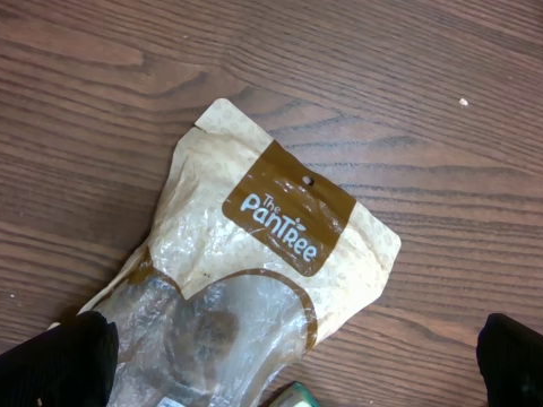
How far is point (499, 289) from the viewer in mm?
262

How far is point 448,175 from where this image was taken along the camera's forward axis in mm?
254

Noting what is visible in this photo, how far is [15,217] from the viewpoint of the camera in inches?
8.86

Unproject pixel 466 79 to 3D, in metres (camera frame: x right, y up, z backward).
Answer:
(0.138, 0.088, -0.253)

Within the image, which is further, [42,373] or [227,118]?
[227,118]

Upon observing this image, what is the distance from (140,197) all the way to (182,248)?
5.5cm

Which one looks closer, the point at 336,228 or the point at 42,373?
the point at 42,373

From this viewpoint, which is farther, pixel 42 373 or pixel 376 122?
pixel 376 122

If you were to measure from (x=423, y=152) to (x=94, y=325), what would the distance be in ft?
0.751

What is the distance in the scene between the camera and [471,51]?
0.252 metres

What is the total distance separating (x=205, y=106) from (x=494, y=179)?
209 millimetres

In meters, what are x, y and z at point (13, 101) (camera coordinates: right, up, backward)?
(-0.154, 0.061, -0.223)

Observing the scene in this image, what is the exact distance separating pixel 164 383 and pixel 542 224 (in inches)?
11.06

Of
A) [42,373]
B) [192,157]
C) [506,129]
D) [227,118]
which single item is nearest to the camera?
[42,373]

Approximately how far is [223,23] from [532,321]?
12.05 inches

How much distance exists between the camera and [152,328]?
7.97 inches

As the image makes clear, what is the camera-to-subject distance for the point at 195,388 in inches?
8.21

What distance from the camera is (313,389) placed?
0.249m

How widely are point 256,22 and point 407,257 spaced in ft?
0.615

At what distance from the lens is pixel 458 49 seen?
25.1 cm

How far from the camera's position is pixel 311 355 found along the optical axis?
0.248 metres

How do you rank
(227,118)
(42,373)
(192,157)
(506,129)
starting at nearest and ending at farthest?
(42,373) < (192,157) < (227,118) < (506,129)

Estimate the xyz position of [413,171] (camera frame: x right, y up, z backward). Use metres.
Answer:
(0.098, 0.022, -0.251)
